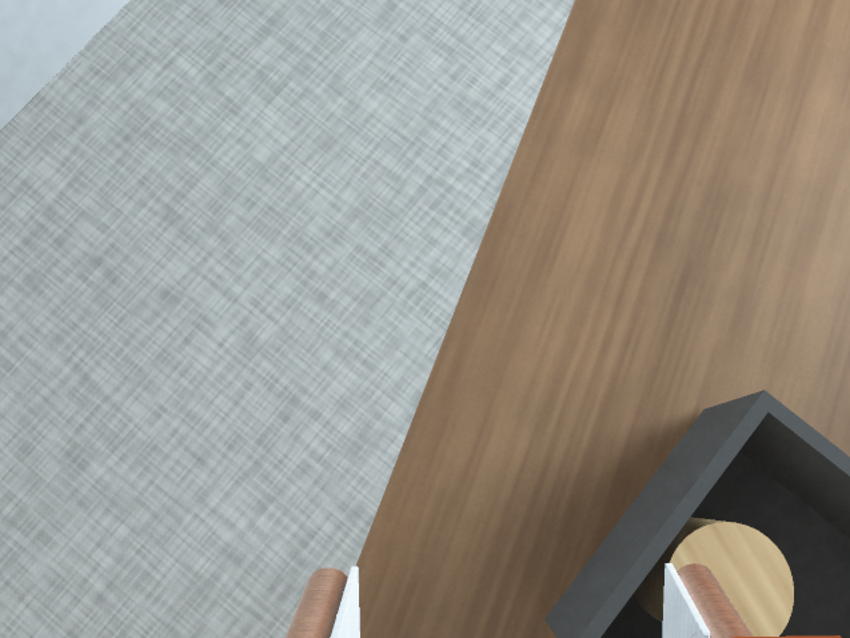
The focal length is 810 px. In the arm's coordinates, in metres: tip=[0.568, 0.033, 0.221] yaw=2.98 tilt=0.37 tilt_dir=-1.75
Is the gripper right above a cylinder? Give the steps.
Cylinder: at (734, 567)
Spot straight below the gripper: (488, 553)
Offset right in the picture: about 0.076 m
Offset up in the picture: about -0.001 m
Picture right, in the arm's axes = (cos(yaw), sin(yaw)) = (cos(2.98), sin(2.98)) = (-0.987, 0.161)
Picture up, in the arm's axes = (-sin(yaw), cos(yaw)) = (-0.161, -0.987)
Move = offset right * picture right + offset up * picture up = 0.076 * (-0.987, 0.161) + (-0.001) * (-0.161, -0.987) = (-0.075, 0.013) m
New position = tip + move = (0.568, 0.033) + (-0.075, 0.013) = (0.493, 0.046) m
Length of the move = sqrt((-0.075)^2 + 0.013^2) = 0.076 m
Lined up (within 0.02 m)? 0.076 >= 0.02, so no
